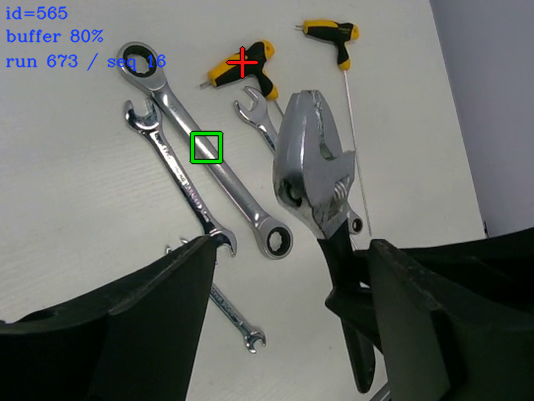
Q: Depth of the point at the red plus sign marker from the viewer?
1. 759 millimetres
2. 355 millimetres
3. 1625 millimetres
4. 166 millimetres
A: 2. 355 millimetres
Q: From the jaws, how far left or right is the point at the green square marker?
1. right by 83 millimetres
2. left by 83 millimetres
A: 2. left by 83 millimetres
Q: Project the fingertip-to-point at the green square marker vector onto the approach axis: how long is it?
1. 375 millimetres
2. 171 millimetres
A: 2. 171 millimetres
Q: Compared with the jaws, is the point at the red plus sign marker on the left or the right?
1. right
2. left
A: 2. left
